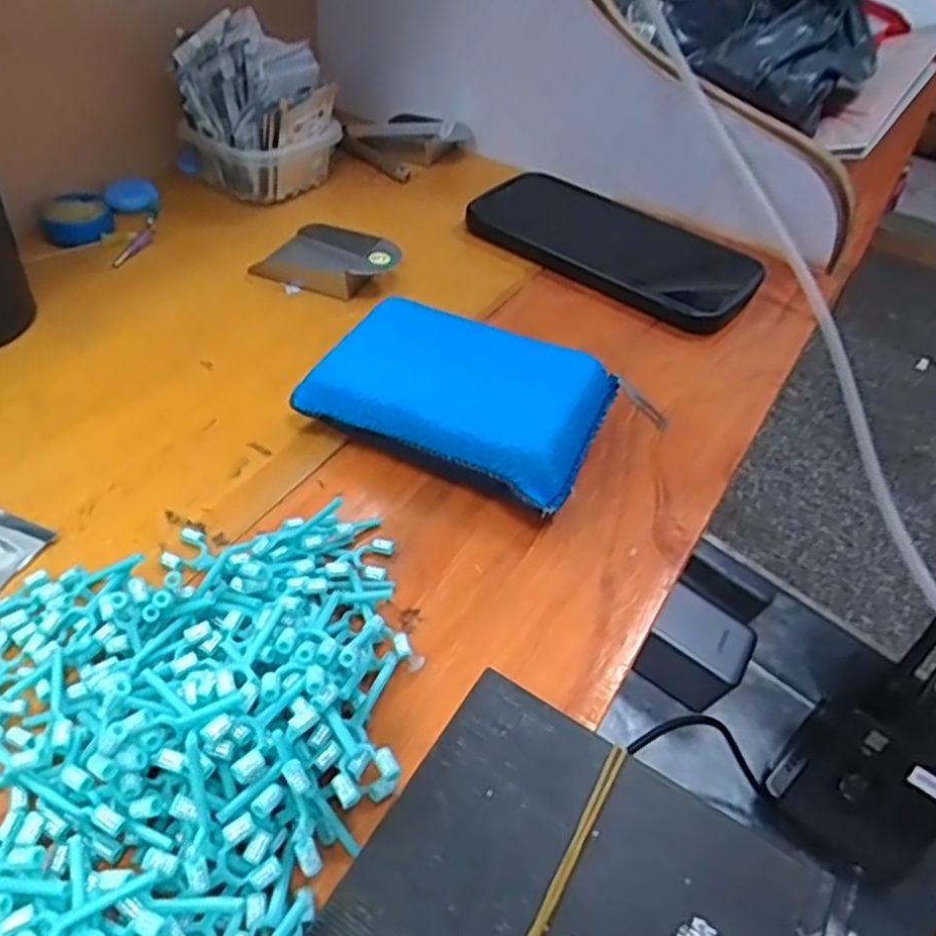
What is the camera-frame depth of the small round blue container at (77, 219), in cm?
41.3
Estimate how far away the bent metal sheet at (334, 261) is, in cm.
40.3
